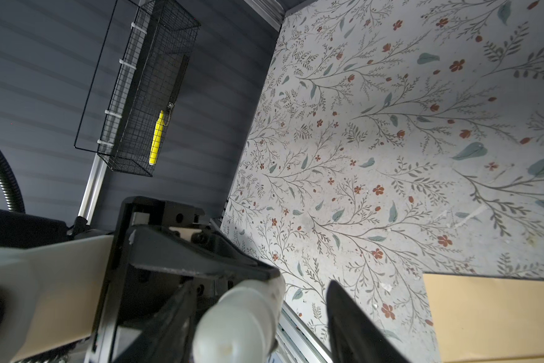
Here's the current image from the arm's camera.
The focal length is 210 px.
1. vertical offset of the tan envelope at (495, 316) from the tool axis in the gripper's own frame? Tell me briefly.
Shift 0.145 m down.
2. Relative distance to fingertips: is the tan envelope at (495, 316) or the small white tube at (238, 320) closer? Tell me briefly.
The closer one is the small white tube.
